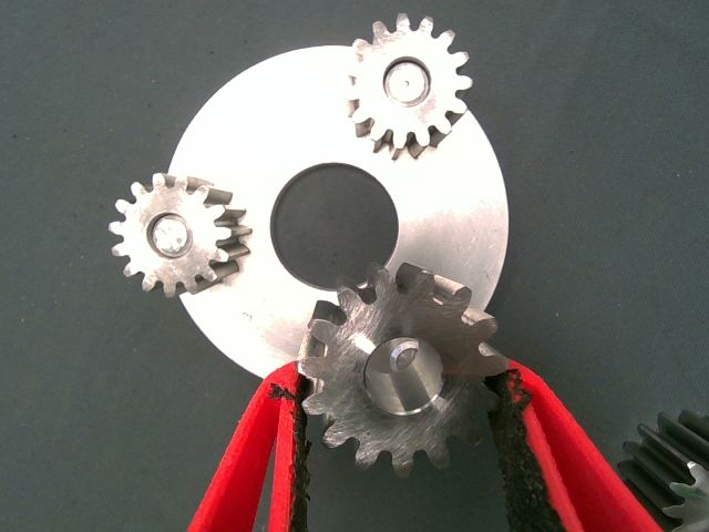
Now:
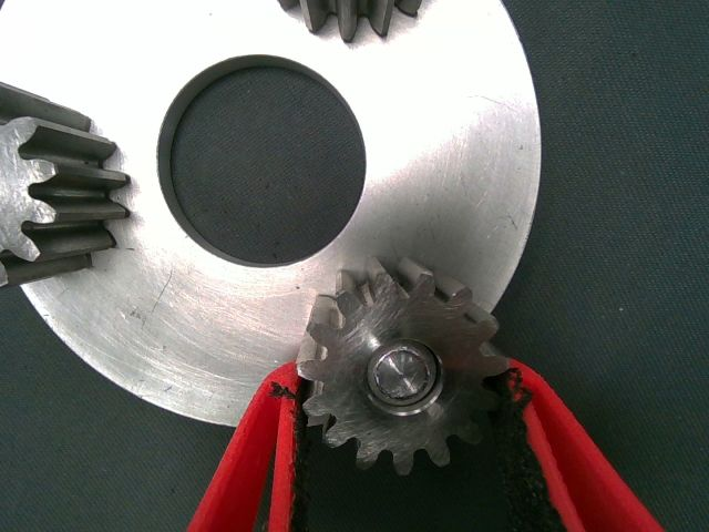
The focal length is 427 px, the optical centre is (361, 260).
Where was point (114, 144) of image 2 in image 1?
[245, 210]
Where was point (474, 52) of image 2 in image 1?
[470, 169]
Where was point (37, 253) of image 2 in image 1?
[214, 277]
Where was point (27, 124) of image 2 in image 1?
[220, 208]
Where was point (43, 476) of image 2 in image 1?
[169, 414]
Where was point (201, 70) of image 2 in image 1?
[302, 169]
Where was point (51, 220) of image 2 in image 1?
[225, 259]
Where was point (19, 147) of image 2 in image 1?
[213, 220]
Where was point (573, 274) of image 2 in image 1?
[527, 310]
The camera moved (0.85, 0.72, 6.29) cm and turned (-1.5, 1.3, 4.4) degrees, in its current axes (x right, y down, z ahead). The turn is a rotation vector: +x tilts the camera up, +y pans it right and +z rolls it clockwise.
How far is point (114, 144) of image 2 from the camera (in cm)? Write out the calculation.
Same point in image 1: (245, 210)
Lens distortion: small
Corrected for the turn = (245, 210) rotated by (1.5, -1.3, -4.4) degrees = (230, 208)
Disparity in x = 230 - 114 = 116 px
Pixels from centre = 230 - 361 = -131 px
Depth = (focal length * move right - pixels from centre * move ahead) / disparity = (427 * 0.85 - (-131) * 6.29) / 116 = (362.95 - (-823.99)) / 116 = 1186.94 / 116 = 10.2 cm
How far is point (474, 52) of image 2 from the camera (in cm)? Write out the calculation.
Same point in image 1: (470, 169)
Lens distortion: small
Corrected for the turn = (470, 169) rotated by (1.5, -1.3, -4.4) degrees = (453, 150)
Disparity in y = 150 - 52 = 98 px
Pixels from centre = 150 - 260 = -110 px
Depth = (focal length * move down - pixels from centre * move ahead) / disparity = (427 * 0.72 - (-110) * 6.29) / 98 = (307.44 - (-691.9)) / 98 = 999.34 / 98 = 10.2 cm
